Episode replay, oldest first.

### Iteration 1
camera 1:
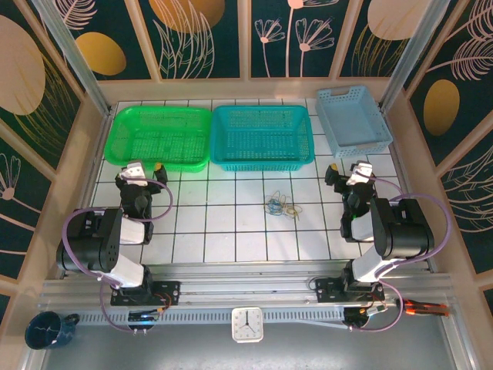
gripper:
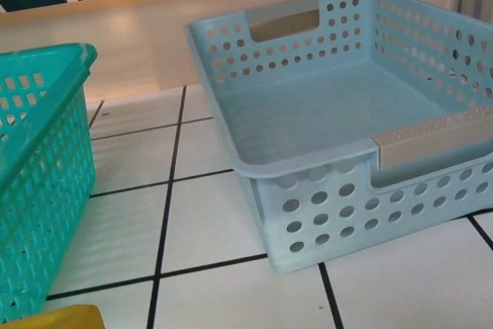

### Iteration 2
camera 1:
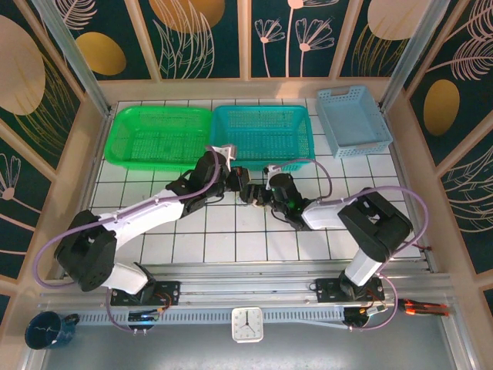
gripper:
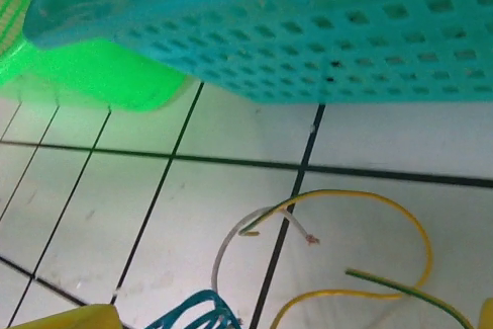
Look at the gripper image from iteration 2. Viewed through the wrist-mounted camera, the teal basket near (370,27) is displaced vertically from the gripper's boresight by 6.0 centimeters up.
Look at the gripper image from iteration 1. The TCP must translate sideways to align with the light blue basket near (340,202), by 2.5 centimeters right.
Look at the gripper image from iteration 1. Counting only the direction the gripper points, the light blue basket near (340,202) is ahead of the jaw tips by 11.2 centimeters.
